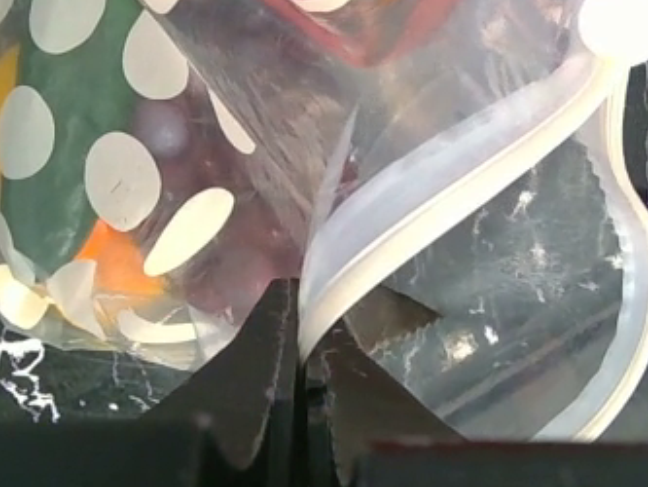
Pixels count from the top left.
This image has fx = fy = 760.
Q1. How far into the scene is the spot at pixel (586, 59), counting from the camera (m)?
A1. From where the picture was taken, the spot at pixel (586, 59) is about 0.137 metres away.

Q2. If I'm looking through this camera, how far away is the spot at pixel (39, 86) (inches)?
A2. From the viewpoint of this photo, the spot at pixel (39, 86) is 8.8 inches away.

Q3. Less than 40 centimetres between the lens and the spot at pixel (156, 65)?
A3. Yep

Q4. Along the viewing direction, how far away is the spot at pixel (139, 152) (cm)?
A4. The depth of the spot at pixel (139, 152) is 20.7 centimetres.

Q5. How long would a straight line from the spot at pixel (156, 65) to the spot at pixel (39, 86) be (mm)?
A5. Taking depth into account, the spot at pixel (156, 65) and the spot at pixel (39, 86) are 47 millimetres apart.

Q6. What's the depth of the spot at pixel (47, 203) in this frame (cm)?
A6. The spot at pixel (47, 203) is at a depth of 22.7 centimetres.

